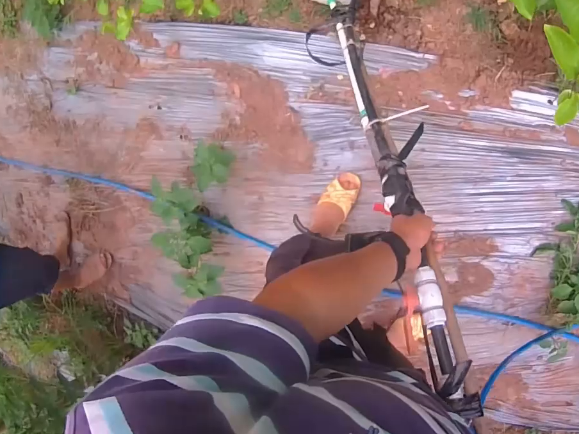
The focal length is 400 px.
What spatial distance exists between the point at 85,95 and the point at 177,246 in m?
0.81

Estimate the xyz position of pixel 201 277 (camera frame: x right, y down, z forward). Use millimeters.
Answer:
(-270, 183, 1177)

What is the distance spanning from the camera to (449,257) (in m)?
1.17

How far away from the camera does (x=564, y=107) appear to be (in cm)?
31.1

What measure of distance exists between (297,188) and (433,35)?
2.136 feet

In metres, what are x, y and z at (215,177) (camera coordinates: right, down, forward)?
(-0.236, -0.122, 1.246)

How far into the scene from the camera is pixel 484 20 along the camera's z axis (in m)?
1.03

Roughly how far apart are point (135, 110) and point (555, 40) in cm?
144.7

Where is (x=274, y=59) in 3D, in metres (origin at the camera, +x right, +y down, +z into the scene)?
(-0.060, -0.502, 1.204)

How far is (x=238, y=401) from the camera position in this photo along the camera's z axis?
200 mm

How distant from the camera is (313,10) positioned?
1.14 metres

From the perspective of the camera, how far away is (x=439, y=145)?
1.15 m

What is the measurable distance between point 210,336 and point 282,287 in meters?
0.12

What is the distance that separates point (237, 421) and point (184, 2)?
0.94 metres

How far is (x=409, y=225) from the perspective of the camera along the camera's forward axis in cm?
59.9

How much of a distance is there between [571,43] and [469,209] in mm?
909

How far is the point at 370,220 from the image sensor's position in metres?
1.19

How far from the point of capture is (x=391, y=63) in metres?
1.12
